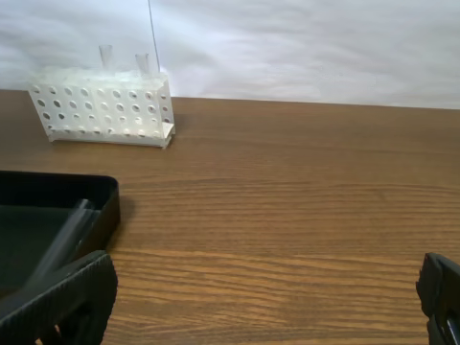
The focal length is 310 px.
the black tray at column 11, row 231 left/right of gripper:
Left.
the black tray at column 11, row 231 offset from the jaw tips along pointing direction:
14.2cm.
